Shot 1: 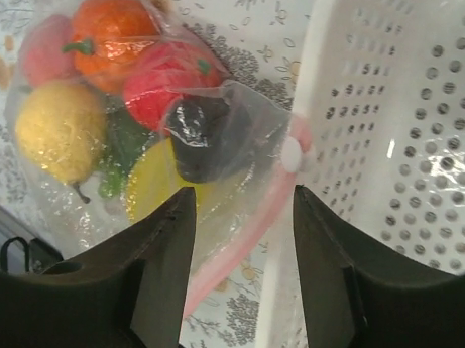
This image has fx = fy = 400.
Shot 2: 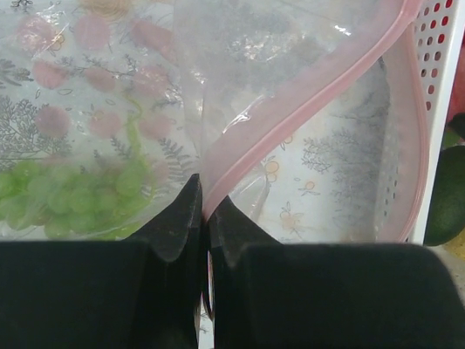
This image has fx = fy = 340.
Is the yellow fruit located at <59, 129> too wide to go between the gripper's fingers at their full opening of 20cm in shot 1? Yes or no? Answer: no
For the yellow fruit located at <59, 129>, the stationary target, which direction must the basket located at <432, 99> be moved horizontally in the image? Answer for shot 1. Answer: left
